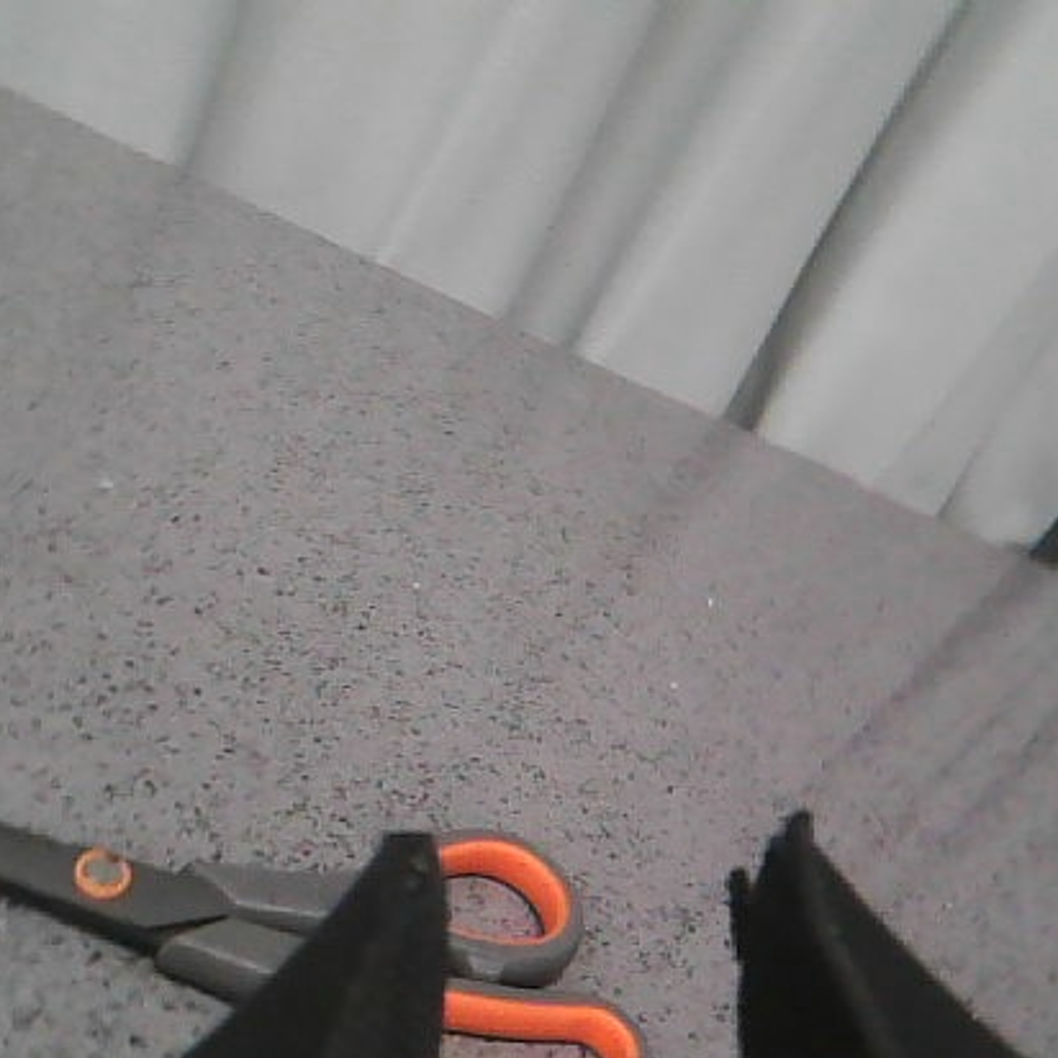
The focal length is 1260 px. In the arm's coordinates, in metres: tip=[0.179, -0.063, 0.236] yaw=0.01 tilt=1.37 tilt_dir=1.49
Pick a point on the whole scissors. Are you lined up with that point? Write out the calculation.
Whole scissors: pixel (224, 910)
Where the gripper would land if lowered straight down: below the picture
Offset right in the picture ≈ -0.024 m
Offset up in the picture ≈ 0.093 m
Picture right, in the arm's axes = (cos(yaw), sin(yaw)) = (cos(0.01), sin(0.01)) = (1.000, 0.010)
Picture up, in the arm's axes = (-sin(yaw), cos(yaw)) = (-0.010, 1.000)
Move = offset right * picture right + offset up * picture up = -0.024 * (1.000, 0.010) + 0.093 * (-0.010, 1.000) = (-0.025, 0.093) m
Goal = tip + move = (0.179, -0.063) + (-0.025, 0.093) = (0.154, 0.030) m
Length of the move = sqrt((-0.025)^2 + 0.093^2) = 0.096 m
Lined up (within 0.02 m)? 0.096 >= 0.02, so no
